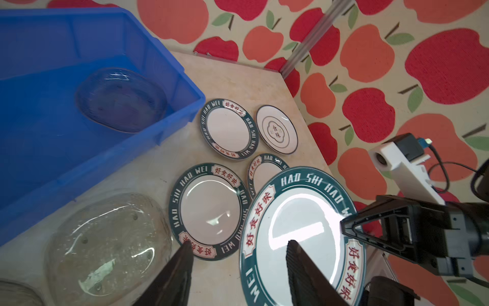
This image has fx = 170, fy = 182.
Query: Would rotating the camera to the left push the blue plastic bin at (62, 152) further from the centre of view?
Result: no
Query: Trimming one side off the image so that the part of the blue plastic bin at (62, 152) is cut out, which side goes, the right or left?
Result: left
